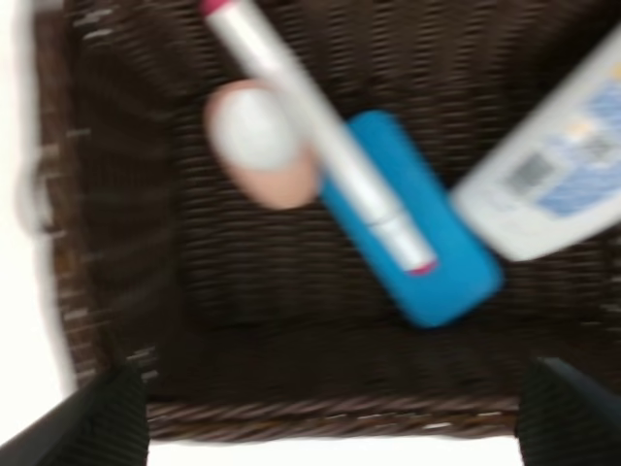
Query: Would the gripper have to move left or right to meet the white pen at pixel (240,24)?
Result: From what I can see, left.
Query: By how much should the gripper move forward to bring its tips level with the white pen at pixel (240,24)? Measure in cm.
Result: Something like 17.3 cm.
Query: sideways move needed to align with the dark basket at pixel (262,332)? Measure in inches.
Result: 1.1 in left to line up with the dark basket at pixel (262,332).
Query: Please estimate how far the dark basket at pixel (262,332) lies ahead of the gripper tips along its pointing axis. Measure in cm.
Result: The dark basket at pixel (262,332) is 14.7 cm ahead.
